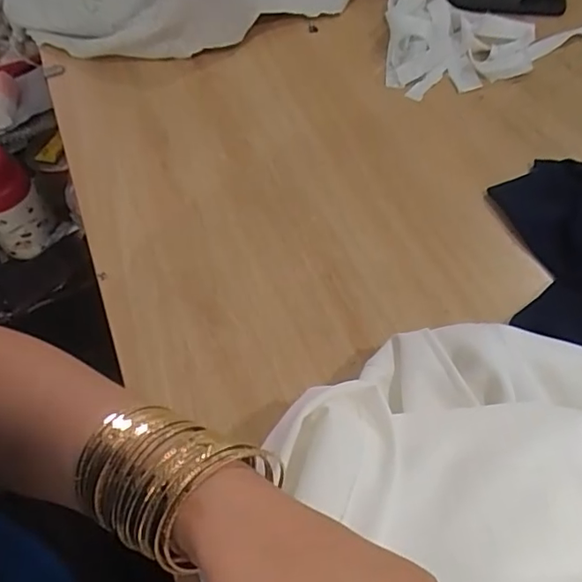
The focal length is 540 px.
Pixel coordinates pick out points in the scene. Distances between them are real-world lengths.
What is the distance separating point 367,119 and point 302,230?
18.0 centimetres

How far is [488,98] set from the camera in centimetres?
56.9

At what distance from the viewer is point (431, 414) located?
1.034 ft

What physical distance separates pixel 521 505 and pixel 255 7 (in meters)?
0.636

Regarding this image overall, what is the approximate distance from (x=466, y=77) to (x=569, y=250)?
0.267m

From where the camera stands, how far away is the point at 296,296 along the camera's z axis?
0.458 meters

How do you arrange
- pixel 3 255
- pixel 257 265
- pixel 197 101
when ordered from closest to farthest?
pixel 257 265 → pixel 197 101 → pixel 3 255

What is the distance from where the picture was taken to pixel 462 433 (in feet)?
0.998

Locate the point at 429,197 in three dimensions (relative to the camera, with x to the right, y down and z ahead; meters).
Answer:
(0.133, -0.090, 0.503)

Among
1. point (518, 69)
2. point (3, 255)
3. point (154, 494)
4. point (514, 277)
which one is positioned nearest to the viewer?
point (154, 494)

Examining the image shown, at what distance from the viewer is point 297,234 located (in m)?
0.503

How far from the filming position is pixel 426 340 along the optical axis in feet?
1.162

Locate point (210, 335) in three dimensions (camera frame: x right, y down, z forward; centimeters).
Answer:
(-6.3, 3.6, 45.0)

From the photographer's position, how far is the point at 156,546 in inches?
8.12

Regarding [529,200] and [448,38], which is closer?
[529,200]

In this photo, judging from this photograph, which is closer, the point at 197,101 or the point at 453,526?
the point at 453,526

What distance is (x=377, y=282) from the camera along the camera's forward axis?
0.461 metres

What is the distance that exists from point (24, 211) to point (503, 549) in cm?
89.2

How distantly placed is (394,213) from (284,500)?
352 millimetres

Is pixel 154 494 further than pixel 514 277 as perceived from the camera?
No

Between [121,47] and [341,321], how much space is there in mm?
481

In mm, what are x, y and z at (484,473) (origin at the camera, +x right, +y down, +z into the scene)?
(108, 101, 292)

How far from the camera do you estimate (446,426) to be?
308 mm
